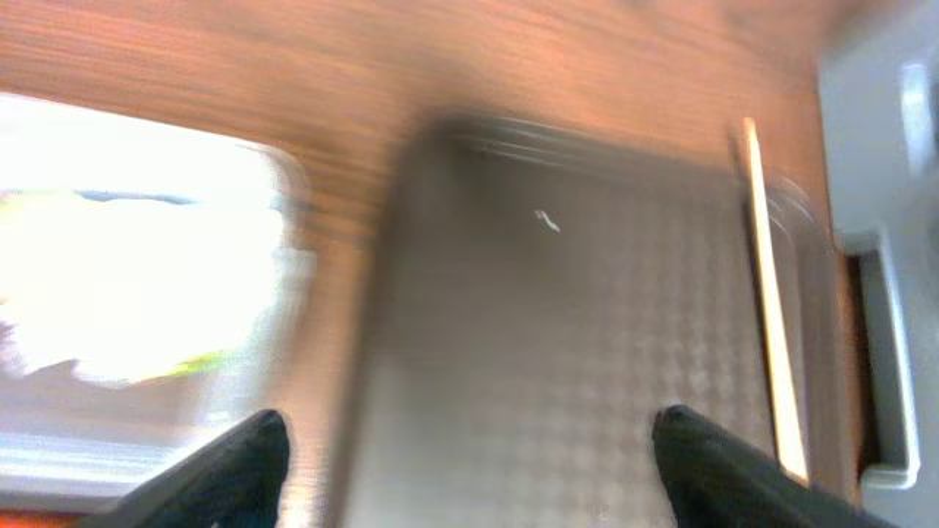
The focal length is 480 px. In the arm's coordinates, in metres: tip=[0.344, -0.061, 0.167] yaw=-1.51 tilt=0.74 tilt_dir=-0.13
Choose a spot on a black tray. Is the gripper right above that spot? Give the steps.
Black tray: pixel (562, 316)
Where the gripper would land: (415, 409)
Offset right in the image ~ 0.086 m
Offset up in the image ~ 0.055 m
Image right, in the arm's axes = (cos(yaw), sin(yaw)) = (cos(-1.51), sin(-1.51)) = (0.061, -0.998)
Image up, in the arm's axes = (-sin(yaw), cos(yaw)) = (0.998, 0.061)
Move = offset right * image right + offset up * image up = 0.086 * (0.061, -0.998) + 0.055 * (0.998, 0.061) = (0.060, -0.082) m
Goal = tip + move = (0.344, -0.061) + (0.060, -0.082) = (0.404, -0.143) m
Distance to move = sqrt(0.060**2 + (-0.082)**2) = 0.102 m
Lined up (within 0.02 m)? 0.102 >= 0.02, so no
